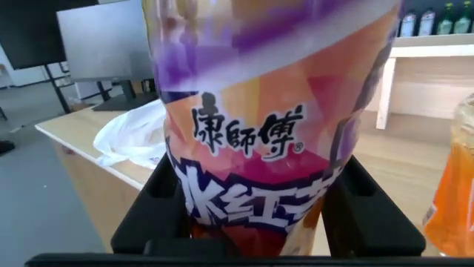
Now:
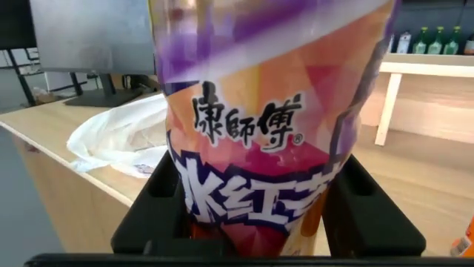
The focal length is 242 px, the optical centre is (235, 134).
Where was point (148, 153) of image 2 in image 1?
[160, 147]
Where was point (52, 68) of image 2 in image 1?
[80, 79]
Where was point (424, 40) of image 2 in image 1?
[448, 17]
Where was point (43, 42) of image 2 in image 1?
[71, 56]
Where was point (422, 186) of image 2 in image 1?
[415, 165]
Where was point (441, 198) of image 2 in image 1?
[432, 175]
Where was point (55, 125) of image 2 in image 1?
[86, 129]
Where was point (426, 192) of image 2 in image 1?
[419, 170]
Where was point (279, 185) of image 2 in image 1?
moved
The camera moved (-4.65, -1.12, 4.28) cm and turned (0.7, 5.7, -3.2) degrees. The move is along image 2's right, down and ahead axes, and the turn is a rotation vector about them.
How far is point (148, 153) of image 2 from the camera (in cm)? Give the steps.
Same point in image 1: (160, 147)
Lens distortion: small
With the camera's turn undone = (160, 147) rotated by (-0.7, -5.7, 3.2) degrees = (132, 145)
Disparity in x = 132 - 148 = -16 px
Pixels from centre = 132 - 235 = -103 px
Depth = (focal length * move right - pixels from centre * move ahead) / disparity = (242 * (-4.65) - (-103) * 4.28) / (-16) = (-1125.3 - (-440.84)) / (-16) = -684.46 / (-16) = 42.8 cm
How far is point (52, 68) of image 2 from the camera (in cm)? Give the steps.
Same point in image 1: (80, 79)
Lens distortion: small
With the camera's turn undone = (80, 79) rotated by (-0.7, -5.7, 3.2) degrees = (48, 68)
Disparity in x = 48 - 52 = -4 px, too small to triangulate
Estimated depth ≈ 94.7 cm
